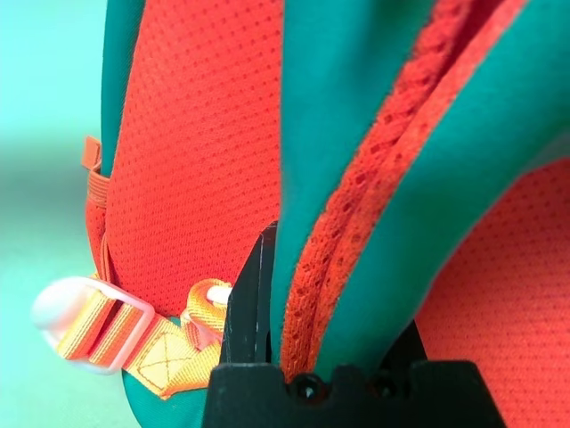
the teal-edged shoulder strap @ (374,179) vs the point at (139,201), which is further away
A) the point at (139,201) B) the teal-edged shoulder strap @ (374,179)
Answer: A
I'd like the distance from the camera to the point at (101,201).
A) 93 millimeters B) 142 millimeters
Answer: B
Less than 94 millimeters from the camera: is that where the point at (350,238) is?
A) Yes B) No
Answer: A
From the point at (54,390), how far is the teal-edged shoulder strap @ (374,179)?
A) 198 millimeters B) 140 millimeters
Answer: A
